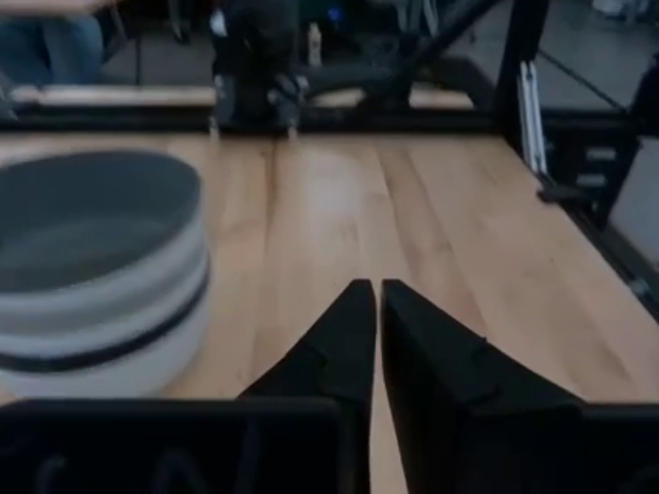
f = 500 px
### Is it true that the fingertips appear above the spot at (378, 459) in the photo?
Yes.

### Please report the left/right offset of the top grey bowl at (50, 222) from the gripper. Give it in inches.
Left 8 inches.

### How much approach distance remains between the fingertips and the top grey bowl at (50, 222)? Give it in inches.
Around 9 inches.

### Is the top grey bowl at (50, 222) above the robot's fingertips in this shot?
Yes.

